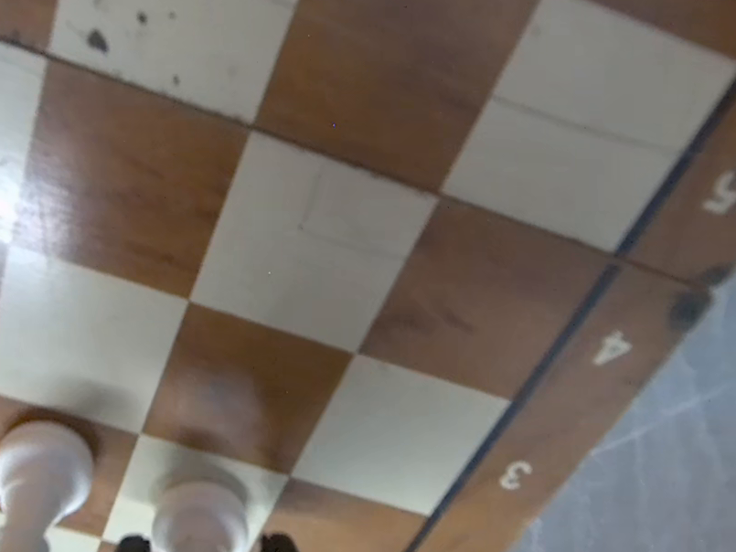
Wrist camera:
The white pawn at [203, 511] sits 9.9 centimetres from the camera.
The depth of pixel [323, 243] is 8.3 centimetres.
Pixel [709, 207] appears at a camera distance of 9.2 centimetres.
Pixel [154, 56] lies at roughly 6.6 centimetres from the camera.
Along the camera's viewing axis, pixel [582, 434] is 11.0 centimetres out.
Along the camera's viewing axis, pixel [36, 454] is 8.6 centimetres out.
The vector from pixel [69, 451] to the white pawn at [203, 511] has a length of 2.4 centimetres.
